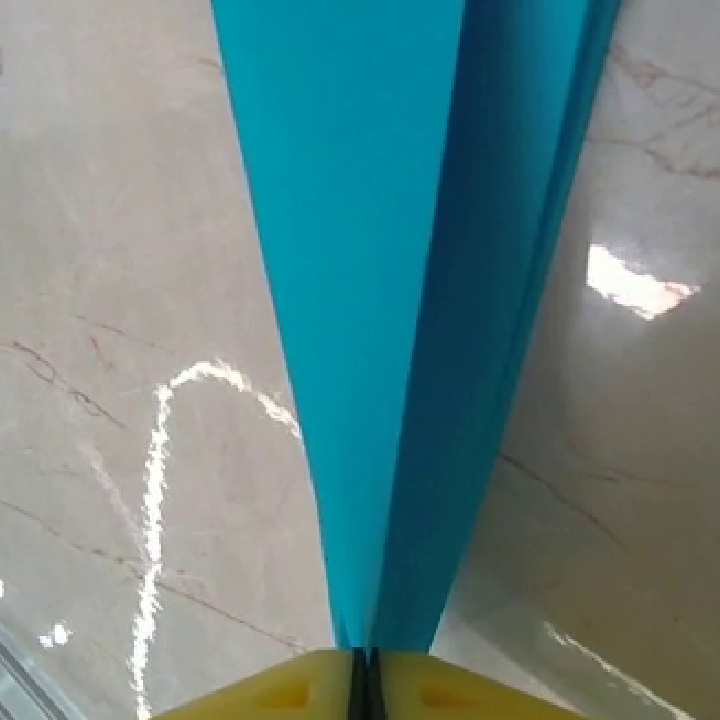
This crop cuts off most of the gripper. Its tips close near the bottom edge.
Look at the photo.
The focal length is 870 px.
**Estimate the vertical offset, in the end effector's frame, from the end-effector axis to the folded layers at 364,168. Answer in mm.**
It's 53 millimeters up.

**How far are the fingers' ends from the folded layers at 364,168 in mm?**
55 millimeters, roughly.

